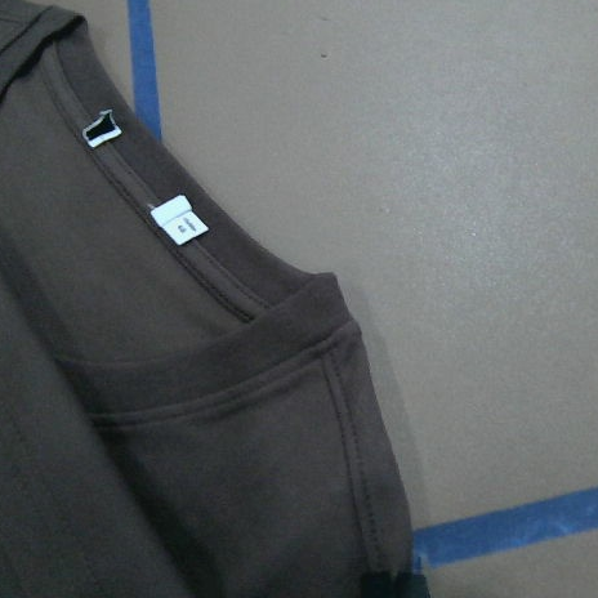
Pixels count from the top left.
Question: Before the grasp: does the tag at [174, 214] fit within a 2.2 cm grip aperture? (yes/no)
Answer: Yes.

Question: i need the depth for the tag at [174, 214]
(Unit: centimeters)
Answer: 21.2 cm.

